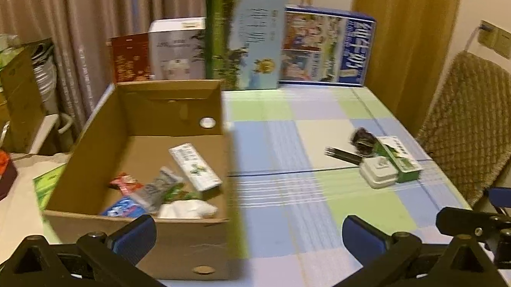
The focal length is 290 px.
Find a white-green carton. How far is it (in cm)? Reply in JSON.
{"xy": [195, 167], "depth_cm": 48.1}
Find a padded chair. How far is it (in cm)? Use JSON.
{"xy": [476, 120], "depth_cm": 77.0}
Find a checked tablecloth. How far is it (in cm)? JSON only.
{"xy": [295, 189], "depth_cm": 49.5}
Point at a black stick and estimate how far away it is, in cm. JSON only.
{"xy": [341, 154], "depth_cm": 56.3}
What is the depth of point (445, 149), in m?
0.924
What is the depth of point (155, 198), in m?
0.426
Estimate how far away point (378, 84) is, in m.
0.973
